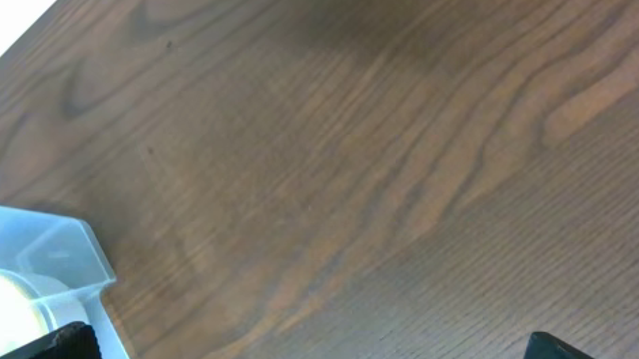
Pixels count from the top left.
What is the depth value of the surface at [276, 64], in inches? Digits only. 13.1
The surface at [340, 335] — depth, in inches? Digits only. 11.8
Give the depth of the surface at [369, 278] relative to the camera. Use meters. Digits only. 0.300
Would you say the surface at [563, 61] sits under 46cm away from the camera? Yes
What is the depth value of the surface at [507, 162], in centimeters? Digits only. 28.7
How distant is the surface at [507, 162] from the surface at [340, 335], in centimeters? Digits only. 16.0
